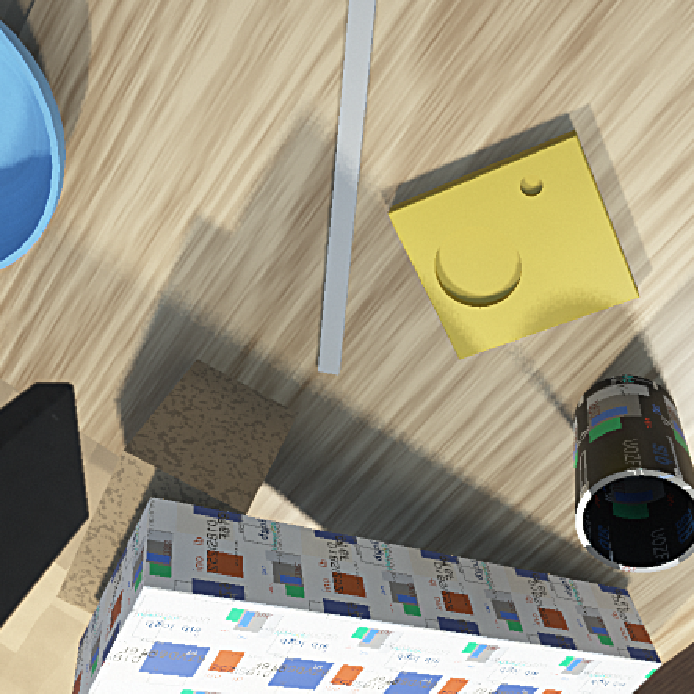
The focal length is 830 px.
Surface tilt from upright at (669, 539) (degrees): 1 deg
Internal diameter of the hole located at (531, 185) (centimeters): 0.9 cm
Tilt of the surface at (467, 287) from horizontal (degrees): 0 deg
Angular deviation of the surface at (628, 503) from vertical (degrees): 1 deg
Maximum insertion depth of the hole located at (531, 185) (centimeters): 0.3 cm
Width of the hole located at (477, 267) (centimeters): 3.8 cm
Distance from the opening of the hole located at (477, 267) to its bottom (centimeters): 0.5 cm
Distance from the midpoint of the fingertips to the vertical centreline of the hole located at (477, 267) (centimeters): 6.5 cm
